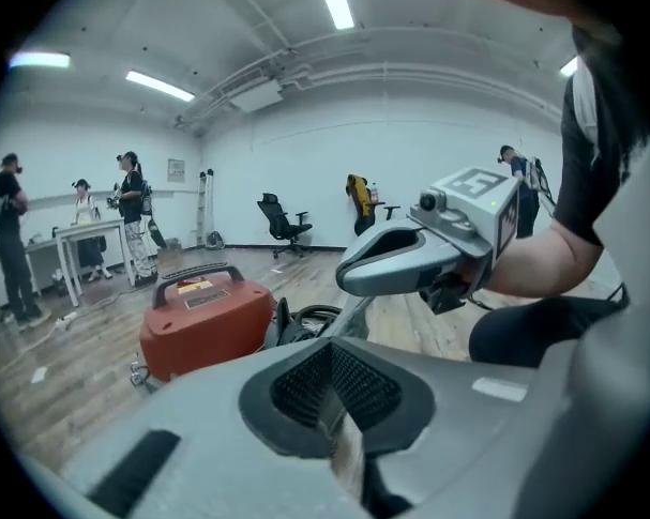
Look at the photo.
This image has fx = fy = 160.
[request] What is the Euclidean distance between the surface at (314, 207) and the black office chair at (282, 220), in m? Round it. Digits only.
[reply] 0.6
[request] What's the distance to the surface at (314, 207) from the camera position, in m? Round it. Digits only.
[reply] 2.7
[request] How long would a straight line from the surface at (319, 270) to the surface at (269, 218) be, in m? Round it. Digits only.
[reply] 1.3
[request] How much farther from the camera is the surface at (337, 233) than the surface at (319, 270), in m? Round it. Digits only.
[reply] 0.9
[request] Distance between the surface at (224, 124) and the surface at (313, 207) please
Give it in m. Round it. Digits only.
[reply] 3.2
